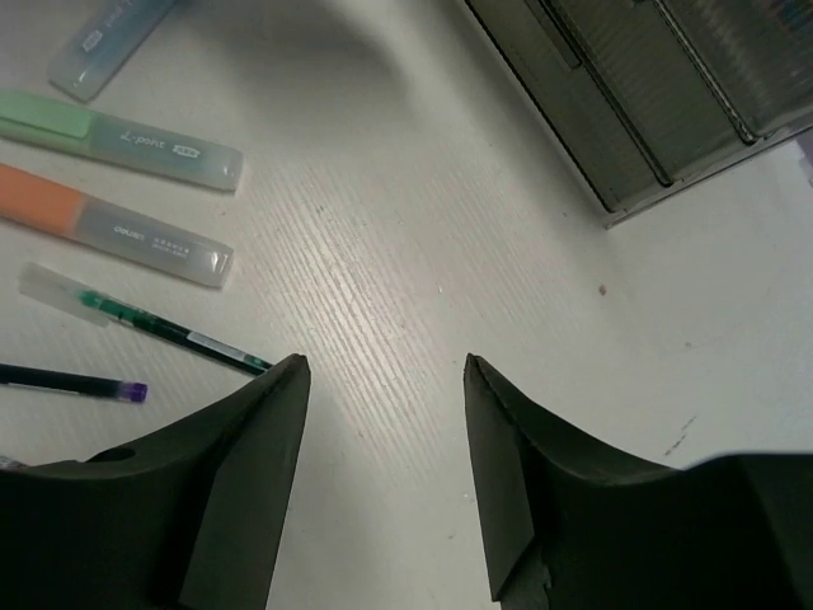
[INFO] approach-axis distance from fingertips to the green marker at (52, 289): 8.1 centimeters.
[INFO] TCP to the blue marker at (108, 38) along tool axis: 19.3 centimeters.
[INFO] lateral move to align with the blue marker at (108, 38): Left: 15.3 centimeters.
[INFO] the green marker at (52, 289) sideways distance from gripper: Left: 17.0 centimeters.
